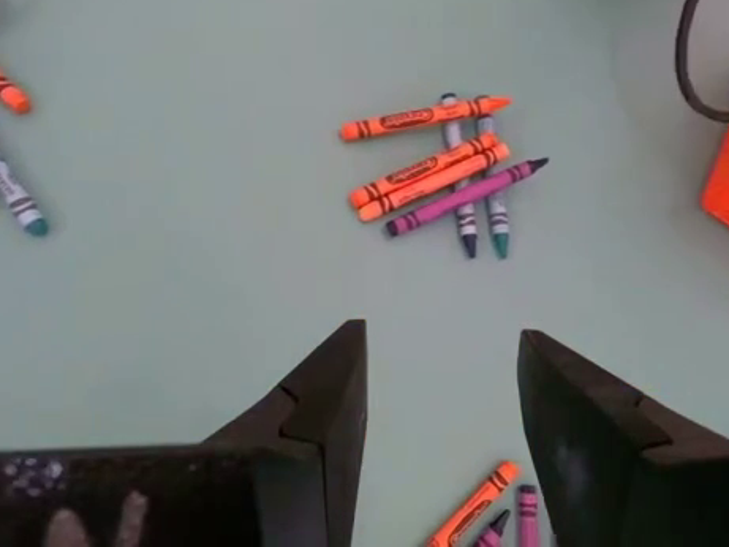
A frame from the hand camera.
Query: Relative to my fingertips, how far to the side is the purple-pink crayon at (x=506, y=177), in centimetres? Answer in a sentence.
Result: The sideways correction needed to align the end effector with the purple-pink crayon at (x=506, y=177) is 4.7cm to the right.
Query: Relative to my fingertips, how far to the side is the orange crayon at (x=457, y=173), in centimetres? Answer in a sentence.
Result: The sideways correction needed to align the end effector with the orange crayon at (x=457, y=173) is 2.1cm to the right.
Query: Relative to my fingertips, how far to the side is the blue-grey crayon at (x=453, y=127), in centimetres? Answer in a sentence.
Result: The sideways correction needed to align the end effector with the blue-grey crayon at (x=453, y=127) is 1.9cm to the right.
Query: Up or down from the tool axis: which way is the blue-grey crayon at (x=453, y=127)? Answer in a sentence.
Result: In gripper coordinates, the vertical direction toward the blue-grey crayon at (x=453, y=127) is up.
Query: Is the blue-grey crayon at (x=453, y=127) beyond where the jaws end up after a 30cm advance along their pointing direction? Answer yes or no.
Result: no
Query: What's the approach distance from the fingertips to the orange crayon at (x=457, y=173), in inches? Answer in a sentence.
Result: The approach-axis offset between the TCP and the orange crayon at (x=457, y=173) is 6.8in.
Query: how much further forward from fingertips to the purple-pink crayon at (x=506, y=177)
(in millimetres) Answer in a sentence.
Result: Looking down the gripper's axis, the fingertips are behind the purple-pink crayon at (x=506, y=177) by 173mm.
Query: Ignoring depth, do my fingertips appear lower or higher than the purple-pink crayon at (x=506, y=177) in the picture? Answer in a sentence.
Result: In the picture, the fingertips appear lower than the purple-pink crayon at (x=506, y=177).
